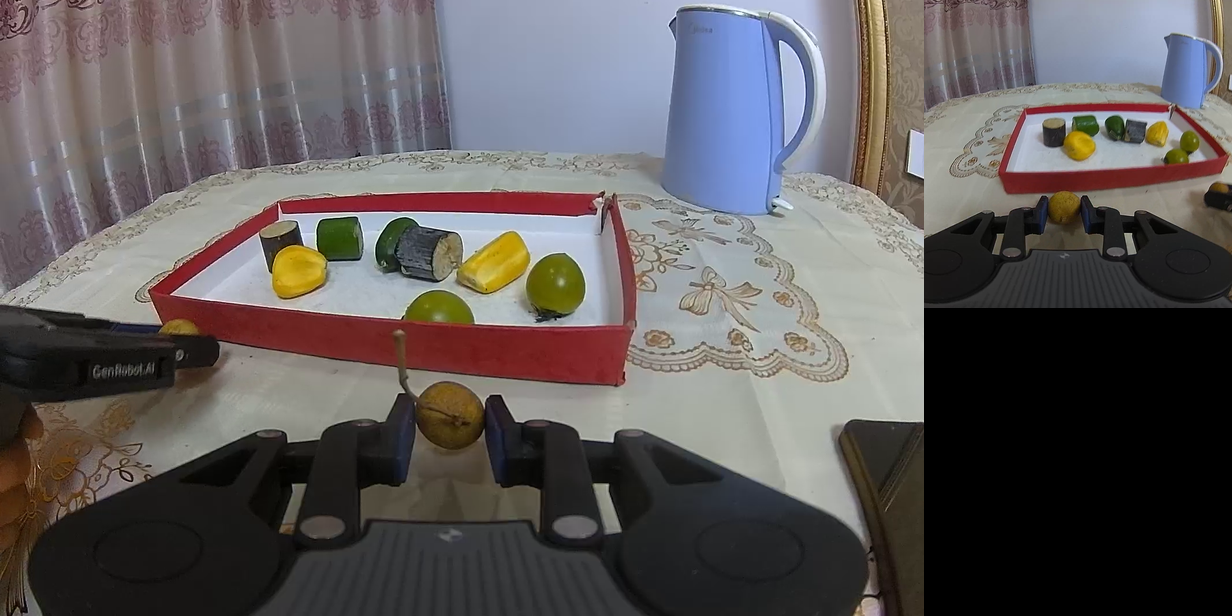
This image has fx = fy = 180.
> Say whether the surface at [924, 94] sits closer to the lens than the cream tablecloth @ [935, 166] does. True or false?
false
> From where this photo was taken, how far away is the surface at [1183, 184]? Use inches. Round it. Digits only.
8
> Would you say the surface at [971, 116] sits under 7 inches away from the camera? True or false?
false
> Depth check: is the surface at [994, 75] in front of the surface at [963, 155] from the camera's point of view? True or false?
false
